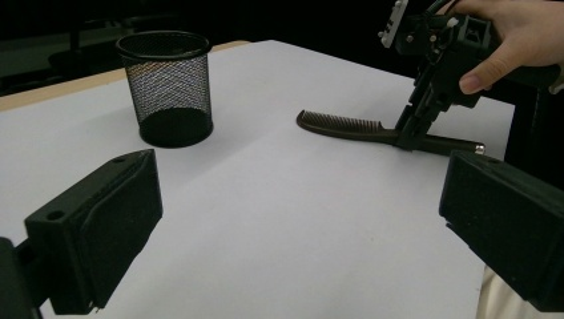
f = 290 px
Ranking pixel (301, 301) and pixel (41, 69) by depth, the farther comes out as pixel (41, 69).
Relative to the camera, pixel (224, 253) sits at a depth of 212 mm.
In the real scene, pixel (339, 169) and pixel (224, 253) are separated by 149 mm, point to point.
